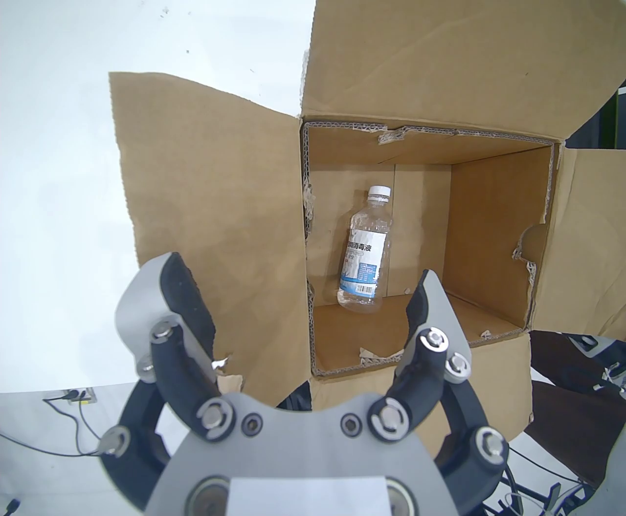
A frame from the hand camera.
depth at the bottle at pixel (364, 254) (mm): 318
the surface at (499, 224) range from camera (mm): 314
the surface at (103, 362) depth from viewpoint (mm): 333
estimated depth of the surface at (407, 484) (mm): 46
